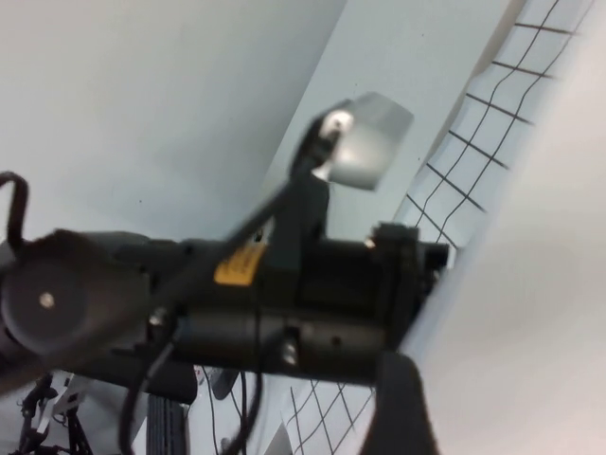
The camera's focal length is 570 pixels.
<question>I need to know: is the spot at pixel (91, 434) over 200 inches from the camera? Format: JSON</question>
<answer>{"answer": false}</answer>
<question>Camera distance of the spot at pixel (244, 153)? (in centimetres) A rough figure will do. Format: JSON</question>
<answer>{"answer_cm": 135}</answer>
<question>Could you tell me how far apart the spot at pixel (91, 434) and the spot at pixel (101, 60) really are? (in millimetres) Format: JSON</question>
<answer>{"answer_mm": 1970}</answer>
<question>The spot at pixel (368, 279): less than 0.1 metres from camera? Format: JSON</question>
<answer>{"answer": false}</answer>
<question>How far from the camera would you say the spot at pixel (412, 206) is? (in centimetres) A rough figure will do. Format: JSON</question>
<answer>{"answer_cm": 60}</answer>
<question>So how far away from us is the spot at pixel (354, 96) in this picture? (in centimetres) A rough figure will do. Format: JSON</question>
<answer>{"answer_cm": 86}</answer>
